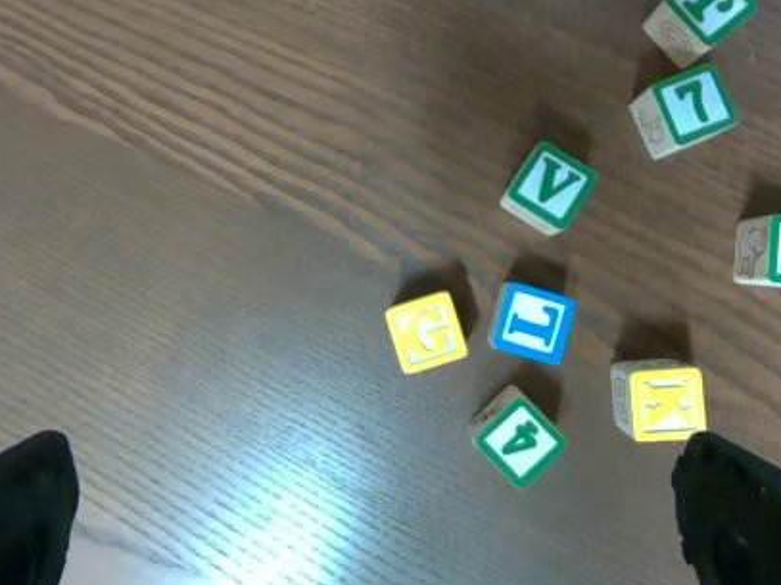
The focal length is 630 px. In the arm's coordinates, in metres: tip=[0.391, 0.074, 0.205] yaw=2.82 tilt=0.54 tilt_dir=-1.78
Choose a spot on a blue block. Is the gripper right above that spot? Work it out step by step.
Blue block: pixel (532, 315)
Spot straight below the gripper: (394, 358)
Error right in the image ~ 0.060 m
Error up in the image ~ 0.020 m
Image right, in the arm's axes = (cos(yaw), sin(yaw)) = (cos(2.82), sin(2.82)) = (-0.949, 0.316)
Image up, in the arm's axes = (-sin(yaw), cos(yaw)) = (-0.316, -0.949)
Move = error right * image right + error up * image up = 0.060 * (-0.949, 0.316) + 0.020 * (-0.316, -0.949) = (-0.063, 0.000) m
New position = tip + move = (0.391, 0.074) + (-0.063, 0.000) = (0.328, 0.074) m
Distance to move = sqrt((-0.063)**2 + 0.000**2) = 0.063 m
Lined up (within 0.02 m)? 0.063 >= 0.02, so no
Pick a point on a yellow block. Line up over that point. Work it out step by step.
Yellow block: pixel (423, 319)
Spot straight below the gripper: (394, 358)
Error right in the image ~ 0.012 m
Error up in the image ~ 0.018 m
Image right, in the arm's axes = (cos(yaw), sin(yaw)) = (cos(2.82), sin(2.82)) = (-0.949, 0.316)
Image up, in the arm's axes = (-sin(yaw), cos(yaw)) = (-0.316, -0.949)
Move = error right * image right + error up * image up = 0.012 * (-0.949, 0.316) + 0.018 * (-0.316, -0.949) = (-0.017, -0.013) m
New position = tip + move = (0.391, 0.074) + (-0.017, -0.013) = (0.374, 0.061) m
Distance to move = sqrt((-0.017)**2 + (-0.013)**2) = 0.021 m
Lined up before moving (within 0.02 m)? 0.021 >= 0.02, so no
